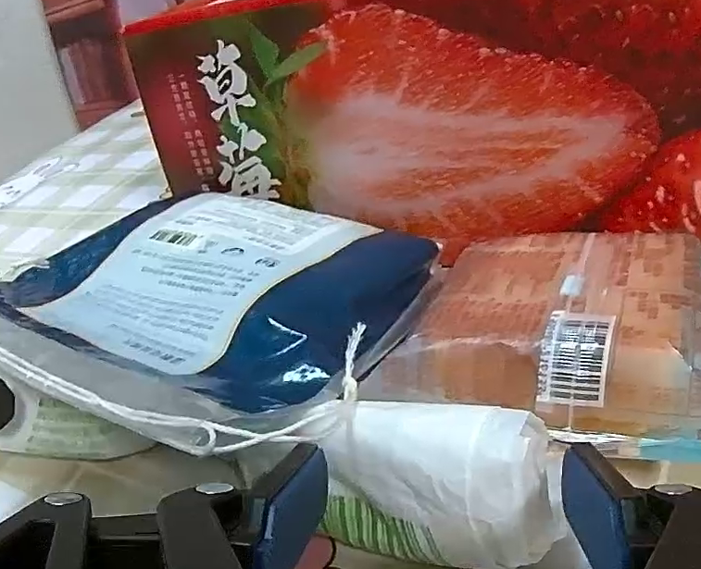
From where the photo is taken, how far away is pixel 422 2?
245 mm

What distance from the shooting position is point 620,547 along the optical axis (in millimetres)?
85

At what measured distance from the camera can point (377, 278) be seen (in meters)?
0.238

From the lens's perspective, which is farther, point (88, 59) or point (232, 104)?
point (88, 59)

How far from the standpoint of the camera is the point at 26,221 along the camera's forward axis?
1.664ft

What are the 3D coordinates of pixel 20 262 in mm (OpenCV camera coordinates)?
(-231, -16, 443)

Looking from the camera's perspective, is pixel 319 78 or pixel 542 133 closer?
pixel 542 133

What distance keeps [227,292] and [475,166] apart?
0.366 ft

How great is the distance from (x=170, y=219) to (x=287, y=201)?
0.209 feet

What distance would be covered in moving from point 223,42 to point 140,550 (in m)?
0.257

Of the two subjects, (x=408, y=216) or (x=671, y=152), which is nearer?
(x=671, y=152)

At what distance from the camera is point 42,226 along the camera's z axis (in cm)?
49.0

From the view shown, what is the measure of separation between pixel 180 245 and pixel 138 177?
0.277 metres

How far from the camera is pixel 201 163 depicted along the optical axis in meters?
0.347

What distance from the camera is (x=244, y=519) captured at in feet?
0.310

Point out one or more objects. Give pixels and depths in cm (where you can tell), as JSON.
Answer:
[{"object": "orange-brown bread packet", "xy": [569, 337]}, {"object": "open red strawberry box", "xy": [477, 120], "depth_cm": 26.2}, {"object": "white plastic-wrapped roll", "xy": [439, 493], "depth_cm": 13.1}]

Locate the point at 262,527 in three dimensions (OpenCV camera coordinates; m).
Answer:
(-0.013, 0.034, 0.092)

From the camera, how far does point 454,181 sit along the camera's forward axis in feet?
0.926
